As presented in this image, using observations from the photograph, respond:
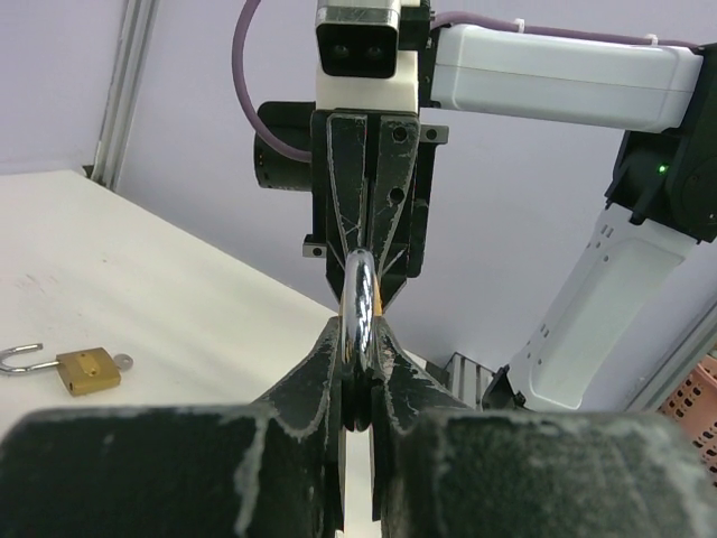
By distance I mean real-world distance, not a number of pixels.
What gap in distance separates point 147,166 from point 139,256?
27.0 cm

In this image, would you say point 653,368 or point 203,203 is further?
point 203,203

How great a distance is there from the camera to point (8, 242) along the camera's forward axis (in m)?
0.52

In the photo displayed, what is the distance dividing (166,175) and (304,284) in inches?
12.81

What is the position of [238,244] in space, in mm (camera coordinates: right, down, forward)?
(-237, -43, 812)

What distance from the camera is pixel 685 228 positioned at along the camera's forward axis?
12.55 inches

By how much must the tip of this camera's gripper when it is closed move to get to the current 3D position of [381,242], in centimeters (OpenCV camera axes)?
(1.1, -3.2, 7.9)

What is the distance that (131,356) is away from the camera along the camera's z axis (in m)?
0.45

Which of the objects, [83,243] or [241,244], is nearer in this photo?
[83,243]

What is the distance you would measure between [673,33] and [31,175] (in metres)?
0.96

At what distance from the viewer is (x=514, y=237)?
69.4 centimetres

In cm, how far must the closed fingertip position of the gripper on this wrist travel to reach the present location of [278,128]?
21.8

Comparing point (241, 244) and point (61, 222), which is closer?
point (61, 222)

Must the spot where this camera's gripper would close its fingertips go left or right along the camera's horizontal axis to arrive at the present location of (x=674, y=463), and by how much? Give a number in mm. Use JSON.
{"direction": "right", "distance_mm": 25}

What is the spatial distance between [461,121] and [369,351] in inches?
24.27

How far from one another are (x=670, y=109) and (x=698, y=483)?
35.2 centimetres

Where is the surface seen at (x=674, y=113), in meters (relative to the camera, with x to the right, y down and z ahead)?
(0.216, -0.108, 0.301)

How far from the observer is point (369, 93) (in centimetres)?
24.5

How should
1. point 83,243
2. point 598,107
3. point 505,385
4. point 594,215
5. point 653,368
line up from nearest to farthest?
point 598,107 → point 505,385 → point 83,243 → point 594,215 → point 653,368

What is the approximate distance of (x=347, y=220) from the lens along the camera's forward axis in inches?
9.14

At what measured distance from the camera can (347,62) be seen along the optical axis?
9.23 inches

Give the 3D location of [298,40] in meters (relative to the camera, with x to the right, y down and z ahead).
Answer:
(-0.106, -0.358, 0.685)

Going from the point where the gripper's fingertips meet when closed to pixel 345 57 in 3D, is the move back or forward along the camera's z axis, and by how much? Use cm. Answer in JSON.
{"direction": "forward", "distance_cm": 8.2}

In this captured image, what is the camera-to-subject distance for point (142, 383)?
426 millimetres

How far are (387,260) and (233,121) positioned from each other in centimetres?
60.3

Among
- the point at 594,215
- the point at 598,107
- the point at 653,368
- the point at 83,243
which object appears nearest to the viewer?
the point at 598,107

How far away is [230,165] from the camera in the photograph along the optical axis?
771 mm
